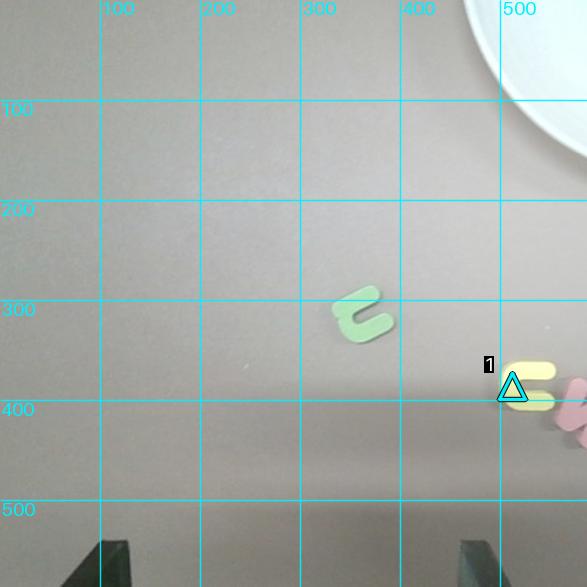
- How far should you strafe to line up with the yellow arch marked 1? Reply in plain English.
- The lateral move that lines the hand up with the yellow arch marked 1 is 3.7 inches right.
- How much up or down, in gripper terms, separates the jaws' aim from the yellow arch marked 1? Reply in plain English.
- Measured in the wrist cam image, the yellow arch marked 1's vertical distance from the end effector's aim line is 1.0 inches up.
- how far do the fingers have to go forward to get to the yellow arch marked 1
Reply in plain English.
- The gripper's remaining advance to be level with the yellow arch marked 1 is 4.7 inches.
